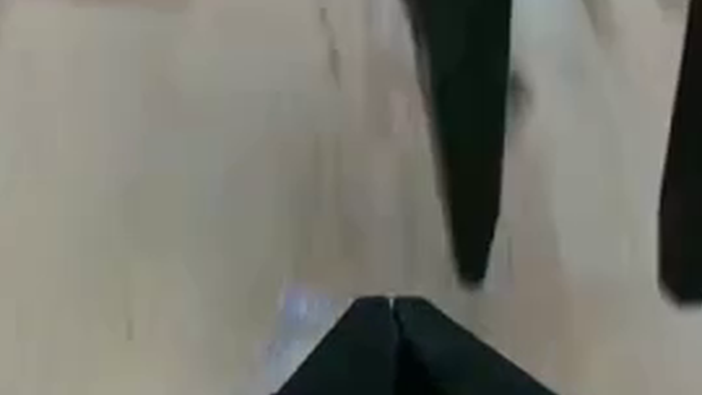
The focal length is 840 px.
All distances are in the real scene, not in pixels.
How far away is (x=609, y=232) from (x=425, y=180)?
0.144 ft

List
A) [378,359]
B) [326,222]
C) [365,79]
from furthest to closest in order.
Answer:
[365,79] → [326,222] → [378,359]

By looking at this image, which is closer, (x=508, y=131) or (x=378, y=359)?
(x=378, y=359)

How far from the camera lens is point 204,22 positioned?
0.666 ft

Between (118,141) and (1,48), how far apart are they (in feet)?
0.120

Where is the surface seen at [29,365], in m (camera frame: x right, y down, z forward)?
(-0.058, 0.030, 0.150)

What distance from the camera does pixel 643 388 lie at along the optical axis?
0.175 m

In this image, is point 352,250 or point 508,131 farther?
point 508,131

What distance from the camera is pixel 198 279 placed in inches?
6.57

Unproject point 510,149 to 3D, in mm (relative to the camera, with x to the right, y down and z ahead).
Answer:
(38, -11, 202)

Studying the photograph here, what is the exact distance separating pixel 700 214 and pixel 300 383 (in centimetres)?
8.8

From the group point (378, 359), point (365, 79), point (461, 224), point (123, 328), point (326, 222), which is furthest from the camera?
point (365, 79)

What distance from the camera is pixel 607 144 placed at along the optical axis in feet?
0.685

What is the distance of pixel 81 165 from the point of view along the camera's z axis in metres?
0.175

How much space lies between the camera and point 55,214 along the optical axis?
0.167 m

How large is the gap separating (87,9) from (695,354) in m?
0.158

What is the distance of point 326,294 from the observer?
0.171 m

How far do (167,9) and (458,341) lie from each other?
0.140 meters

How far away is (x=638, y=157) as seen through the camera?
0.685 feet

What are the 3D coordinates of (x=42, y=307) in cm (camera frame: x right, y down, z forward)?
(-5.8, 2.1, 15.7)

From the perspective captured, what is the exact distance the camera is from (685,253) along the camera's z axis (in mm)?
142

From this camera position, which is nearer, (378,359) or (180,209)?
(378,359)
